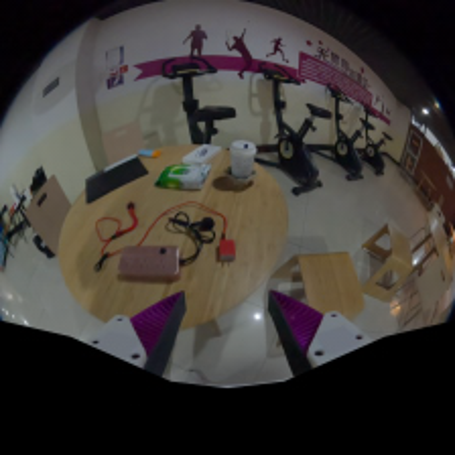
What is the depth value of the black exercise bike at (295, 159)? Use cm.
187.3 cm
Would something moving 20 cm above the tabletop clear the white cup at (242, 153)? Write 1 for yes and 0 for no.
1
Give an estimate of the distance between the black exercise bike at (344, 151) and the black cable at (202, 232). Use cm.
293.5 cm
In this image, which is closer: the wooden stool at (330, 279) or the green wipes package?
the green wipes package
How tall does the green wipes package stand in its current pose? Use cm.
4.7 cm
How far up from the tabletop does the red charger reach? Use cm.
2.5 cm
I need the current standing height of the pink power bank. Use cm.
3.5 cm
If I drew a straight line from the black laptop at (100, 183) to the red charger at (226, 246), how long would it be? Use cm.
66.7 cm
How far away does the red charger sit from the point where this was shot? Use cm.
43.8 cm
